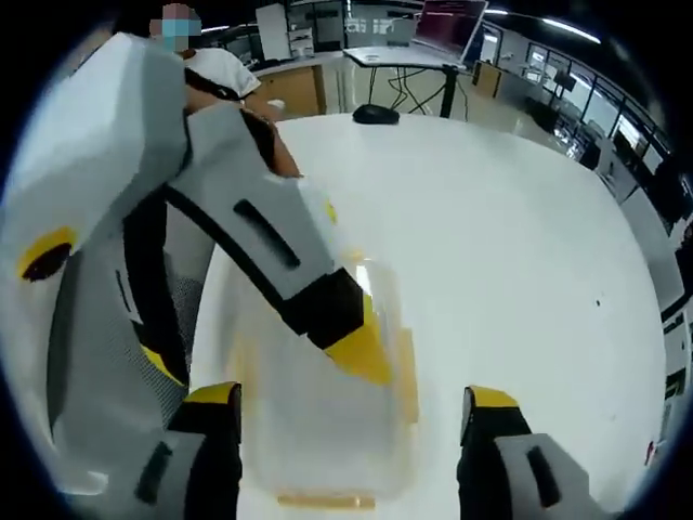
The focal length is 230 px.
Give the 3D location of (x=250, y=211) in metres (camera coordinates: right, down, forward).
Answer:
(-0.030, -0.020, 0.063)

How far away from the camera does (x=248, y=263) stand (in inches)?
2.73

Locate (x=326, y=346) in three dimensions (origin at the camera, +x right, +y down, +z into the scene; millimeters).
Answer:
(-8, 26, 84)

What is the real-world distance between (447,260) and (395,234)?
0.069 meters

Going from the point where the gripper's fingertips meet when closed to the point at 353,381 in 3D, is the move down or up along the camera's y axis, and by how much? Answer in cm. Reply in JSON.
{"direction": "down", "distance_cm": 4.1}

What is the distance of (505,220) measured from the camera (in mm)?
273

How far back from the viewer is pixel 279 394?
189 millimetres

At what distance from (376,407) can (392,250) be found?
0.548 ft

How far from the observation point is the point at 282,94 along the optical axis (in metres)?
1.264

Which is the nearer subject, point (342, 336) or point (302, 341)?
point (342, 336)

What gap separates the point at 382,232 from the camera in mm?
267

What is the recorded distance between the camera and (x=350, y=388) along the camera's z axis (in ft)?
0.624

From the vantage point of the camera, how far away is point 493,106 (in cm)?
215.1

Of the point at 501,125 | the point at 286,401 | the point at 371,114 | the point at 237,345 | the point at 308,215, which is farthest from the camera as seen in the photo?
the point at 501,125

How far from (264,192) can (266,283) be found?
30 millimetres

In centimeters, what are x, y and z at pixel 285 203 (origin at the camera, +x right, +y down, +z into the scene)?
(-1.8, -2.1, 6.2)

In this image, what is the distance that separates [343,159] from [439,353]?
317 mm

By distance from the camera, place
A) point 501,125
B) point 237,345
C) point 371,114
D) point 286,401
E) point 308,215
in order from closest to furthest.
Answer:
point 308,215, point 286,401, point 237,345, point 371,114, point 501,125

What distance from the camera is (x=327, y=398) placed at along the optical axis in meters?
0.187

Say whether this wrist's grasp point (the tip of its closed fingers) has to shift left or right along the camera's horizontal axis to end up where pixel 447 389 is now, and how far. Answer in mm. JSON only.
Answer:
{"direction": "right", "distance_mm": 83}

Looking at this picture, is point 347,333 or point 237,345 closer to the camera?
point 347,333

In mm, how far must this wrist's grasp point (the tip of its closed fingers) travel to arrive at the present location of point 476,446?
80

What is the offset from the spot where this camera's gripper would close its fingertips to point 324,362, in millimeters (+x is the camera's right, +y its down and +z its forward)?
(-33, 25, 75)

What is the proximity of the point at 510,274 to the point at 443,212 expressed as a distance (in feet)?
0.398

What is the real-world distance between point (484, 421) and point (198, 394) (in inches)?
4.74

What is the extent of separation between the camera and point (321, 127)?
41.1 centimetres
